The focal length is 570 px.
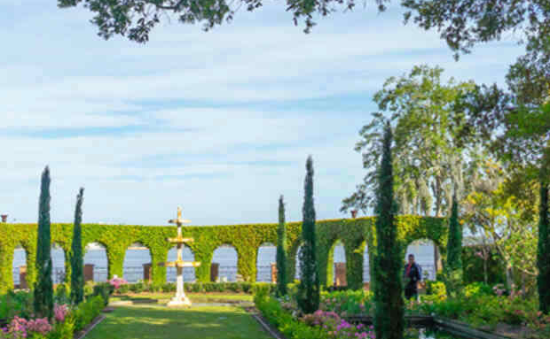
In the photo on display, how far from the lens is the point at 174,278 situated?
31.9 m

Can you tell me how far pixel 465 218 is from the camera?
20909 millimetres

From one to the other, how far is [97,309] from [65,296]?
3.55 m

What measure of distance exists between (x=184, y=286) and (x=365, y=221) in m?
7.74

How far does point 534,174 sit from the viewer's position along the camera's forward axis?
11774 mm

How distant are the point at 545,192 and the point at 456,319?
3.96 meters

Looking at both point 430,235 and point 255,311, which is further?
point 430,235

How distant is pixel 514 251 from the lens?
58.3 feet

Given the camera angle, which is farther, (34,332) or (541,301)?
(541,301)

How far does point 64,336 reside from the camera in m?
10.1

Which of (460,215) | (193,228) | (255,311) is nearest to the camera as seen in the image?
(255,311)

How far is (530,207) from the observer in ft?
45.5

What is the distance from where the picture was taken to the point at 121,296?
861 inches

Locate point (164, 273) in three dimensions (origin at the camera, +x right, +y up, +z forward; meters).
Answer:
(-5.07, -4.77, 25.45)

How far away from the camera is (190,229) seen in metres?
26.3

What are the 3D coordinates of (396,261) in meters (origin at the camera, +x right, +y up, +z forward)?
(1.74, -1.39, 8.69)

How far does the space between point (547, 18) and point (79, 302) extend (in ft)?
42.1

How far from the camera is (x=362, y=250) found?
2353 centimetres

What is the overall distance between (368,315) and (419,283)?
16.1 ft

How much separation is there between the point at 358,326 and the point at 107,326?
5.97m

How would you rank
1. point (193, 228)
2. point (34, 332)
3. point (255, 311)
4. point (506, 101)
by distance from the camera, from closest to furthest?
1. point (34, 332)
2. point (506, 101)
3. point (255, 311)
4. point (193, 228)

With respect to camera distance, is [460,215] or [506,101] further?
[460,215]

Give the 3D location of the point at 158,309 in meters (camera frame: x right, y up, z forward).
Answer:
(-3.70, -4.45, 17.45)
